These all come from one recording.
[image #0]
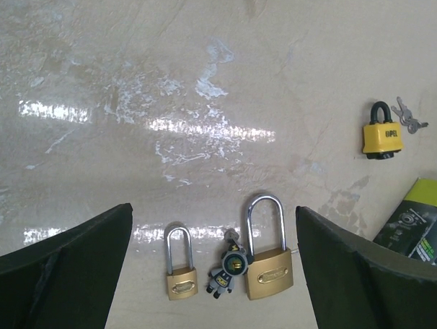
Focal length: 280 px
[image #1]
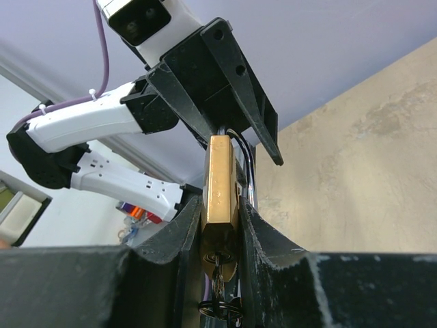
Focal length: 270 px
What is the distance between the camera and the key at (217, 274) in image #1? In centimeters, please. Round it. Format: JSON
{"estimate_cm": 10}
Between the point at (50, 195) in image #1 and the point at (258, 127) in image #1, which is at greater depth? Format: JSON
{"estimate": "point at (50, 195) in image #1"}
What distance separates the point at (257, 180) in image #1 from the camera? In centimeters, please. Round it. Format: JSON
{"estimate_cm": 65}
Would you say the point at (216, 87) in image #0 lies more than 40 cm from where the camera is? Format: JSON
{"estimate": false}
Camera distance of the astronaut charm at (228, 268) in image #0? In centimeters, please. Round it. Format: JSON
{"estimate_cm": 29}
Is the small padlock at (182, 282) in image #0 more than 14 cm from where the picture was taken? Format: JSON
{"estimate": true}
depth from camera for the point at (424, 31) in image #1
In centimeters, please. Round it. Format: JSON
{"estimate_cm": 53}
